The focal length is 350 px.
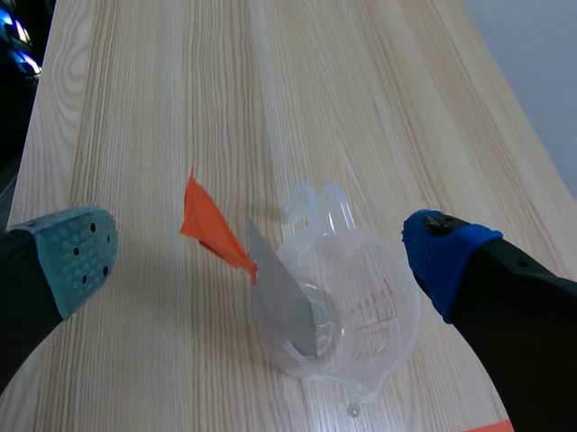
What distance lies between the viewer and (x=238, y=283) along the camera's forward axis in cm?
27.8

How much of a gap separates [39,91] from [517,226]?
1.640 feet

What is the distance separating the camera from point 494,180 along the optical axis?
0.423 m

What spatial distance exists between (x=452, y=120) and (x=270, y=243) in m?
0.306

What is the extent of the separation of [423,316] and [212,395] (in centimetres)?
19.0

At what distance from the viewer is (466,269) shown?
0.283ft

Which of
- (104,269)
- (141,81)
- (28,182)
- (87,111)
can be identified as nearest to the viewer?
(104,269)

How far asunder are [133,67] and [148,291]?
0.735 ft

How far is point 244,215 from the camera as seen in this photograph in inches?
12.12

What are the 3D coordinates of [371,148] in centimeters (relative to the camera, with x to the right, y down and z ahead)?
(8.6, -7.1, 38.8)

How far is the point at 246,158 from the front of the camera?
0.335 metres

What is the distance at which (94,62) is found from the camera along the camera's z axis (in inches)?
13.08

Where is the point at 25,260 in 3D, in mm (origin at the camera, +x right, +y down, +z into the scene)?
(-64, 11, 83)

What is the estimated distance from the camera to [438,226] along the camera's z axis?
0.095m

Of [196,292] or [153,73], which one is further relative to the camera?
[153,73]

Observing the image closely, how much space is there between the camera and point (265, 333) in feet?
0.829

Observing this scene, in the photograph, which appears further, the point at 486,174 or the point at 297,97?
the point at 486,174

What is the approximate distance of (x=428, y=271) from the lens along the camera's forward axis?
0.332ft

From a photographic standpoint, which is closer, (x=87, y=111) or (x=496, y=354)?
(x=496, y=354)

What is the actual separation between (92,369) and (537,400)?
247 millimetres

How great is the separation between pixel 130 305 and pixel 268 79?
27.1cm

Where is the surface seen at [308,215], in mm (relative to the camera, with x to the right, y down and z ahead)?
(14, 2, 323)

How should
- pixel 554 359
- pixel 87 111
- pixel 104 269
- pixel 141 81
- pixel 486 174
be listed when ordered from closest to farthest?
pixel 554 359 < pixel 104 269 < pixel 87 111 < pixel 141 81 < pixel 486 174
